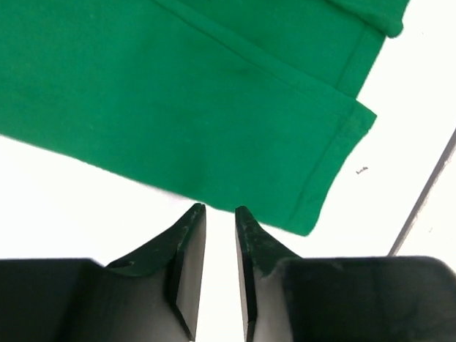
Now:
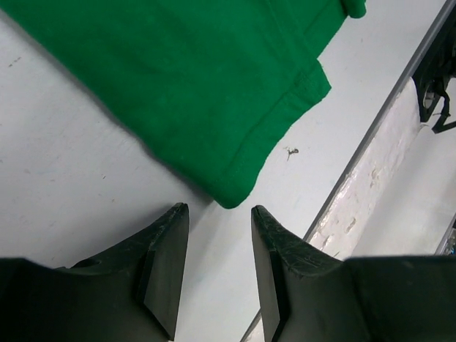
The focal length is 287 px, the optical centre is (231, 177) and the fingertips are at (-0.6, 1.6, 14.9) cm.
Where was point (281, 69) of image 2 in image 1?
[322, 125]
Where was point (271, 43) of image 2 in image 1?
[306, 112]
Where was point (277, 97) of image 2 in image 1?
[325, 144]
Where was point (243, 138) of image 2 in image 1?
[303, 186]
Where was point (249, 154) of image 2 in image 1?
[310, 195]
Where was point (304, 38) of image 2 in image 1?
[336, 91]
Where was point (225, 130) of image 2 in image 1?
[286, 187]
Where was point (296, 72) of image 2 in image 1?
[336, 120]
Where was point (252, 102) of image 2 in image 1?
[303, 159]
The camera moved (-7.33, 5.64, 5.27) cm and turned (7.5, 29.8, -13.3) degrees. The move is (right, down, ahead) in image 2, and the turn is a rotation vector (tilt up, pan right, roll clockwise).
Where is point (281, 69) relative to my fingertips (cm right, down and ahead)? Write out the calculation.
Same point in image 1: (322, 125)
Lens distortion: small
Without the rotation = (322, 125) rotated by (-7.5, -29.8, 13.3) degrees = (175, 169)
Disparity in x = 175 − 281 = -106 px
Pixels from centre = 175 − 231 = -56 px
Depth = (focal length × move right − pixels from centre × move ahead) / disparity = (287 × (-7.33) − (-56) × 5.27) / (-106) = (-2103.71 − (-295.12)) / (-106) = -1808.59 / (-106) = 17.1 cm
Right of the camera = (x − centre x) × depth / focal length = (281 − 231) × 17.1 / 287 = 3.0 cm
Down from the camera = (y − centre y) × depth / focal length = (69 − 177) × 17.1 / 287 = -6.4 cm
Offset = (right, down, depth) − fingertips = (3.0, -6.4, 17.1) − (-0.6, 1.6, 14.9) = (3.6, -8.0, 2.2) cm
If I closed now, would that point be between the fingertips? no
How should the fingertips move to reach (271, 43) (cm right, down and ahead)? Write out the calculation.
Same point in image 1: (306, 112)
Lens distortion: small
Without the rotation = (306, 112) rotated by (-7.5, -29.8, 13.3) degrees = (163, 152)
Disparity in y = 152 − 43 = 109 px
Pixels from centre = 152 − 177 = -25 px
Depth = (focal length × move down − pixels from centre × move ahead) / disparity = (287 × 5.64 − (-25) × 5.27) / 109 = (1618.68 − (-131.75)) / 109 = 1750.43 / 109 = 16.1 cm
Right of the camera = (x − centre x) × depth / focal length = (271 − 231) × 16.1 / 287 = 2.2 cm
Down from the camera = (y − centre y) × depth / focal length = (43 − 177) × 16.1 / 287 = -7.5 cm
Offset = (right, down, depth) − fingertips = (2.2, -7.5, 16.1) − (-0.6, 1.6, 14.9) = (2.8, -9.1, 1.2) cm
If I closed now, would that point be between the fingertips? no
